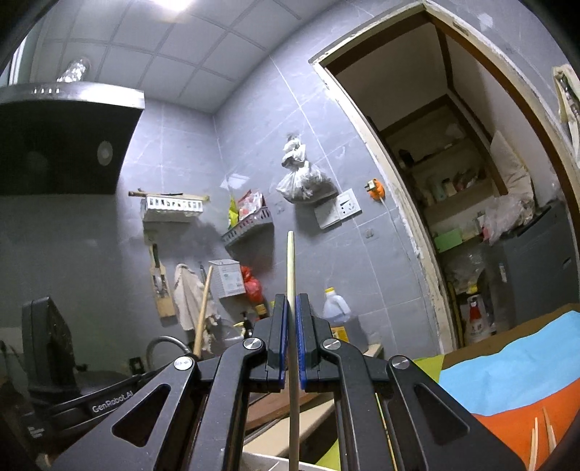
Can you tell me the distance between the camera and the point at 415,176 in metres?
1.67

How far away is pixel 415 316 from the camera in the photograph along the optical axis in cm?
60.7

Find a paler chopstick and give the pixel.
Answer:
[291,268]

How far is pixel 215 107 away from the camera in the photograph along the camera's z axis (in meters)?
1.29

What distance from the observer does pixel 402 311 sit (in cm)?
63.3

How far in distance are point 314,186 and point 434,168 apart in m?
1.50

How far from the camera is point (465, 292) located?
133.8 centimetres

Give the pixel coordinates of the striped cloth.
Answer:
(508, 384)

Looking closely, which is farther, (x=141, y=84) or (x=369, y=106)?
(x=369, y=106)

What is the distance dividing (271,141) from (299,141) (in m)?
0.20

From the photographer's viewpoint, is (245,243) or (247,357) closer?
(247,357)

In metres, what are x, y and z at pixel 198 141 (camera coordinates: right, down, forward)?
(-0.531, -0.593, 1.150)

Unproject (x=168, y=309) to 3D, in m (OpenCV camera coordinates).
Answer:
(-0.439, 0.248, 0.709)

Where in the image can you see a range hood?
[65, 145]

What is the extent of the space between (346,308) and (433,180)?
1.58m

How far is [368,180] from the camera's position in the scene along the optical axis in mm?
704

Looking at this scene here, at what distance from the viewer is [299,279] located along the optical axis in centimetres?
89.3

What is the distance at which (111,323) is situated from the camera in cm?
53.7

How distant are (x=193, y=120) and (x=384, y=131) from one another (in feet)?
5.36

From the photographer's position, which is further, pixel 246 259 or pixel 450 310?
pixel 246 259
